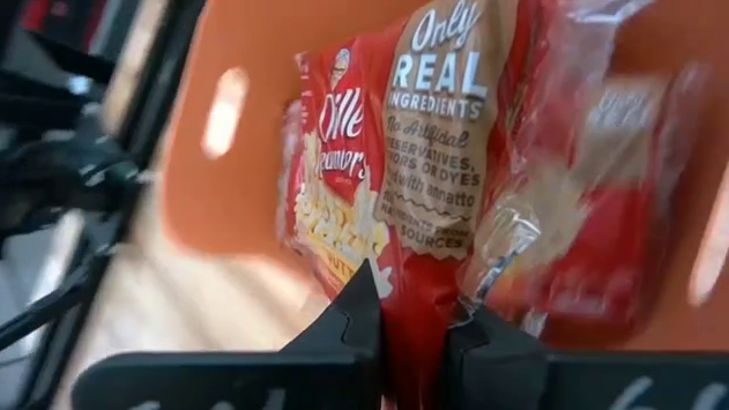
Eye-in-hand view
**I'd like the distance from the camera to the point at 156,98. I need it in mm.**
482 millimetres

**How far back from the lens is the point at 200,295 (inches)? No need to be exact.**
16 inches

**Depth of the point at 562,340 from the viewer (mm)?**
179 millimetres

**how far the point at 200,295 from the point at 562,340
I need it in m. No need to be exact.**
0.36 metres

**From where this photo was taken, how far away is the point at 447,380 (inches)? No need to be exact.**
3 inches

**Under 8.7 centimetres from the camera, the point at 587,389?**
Yep

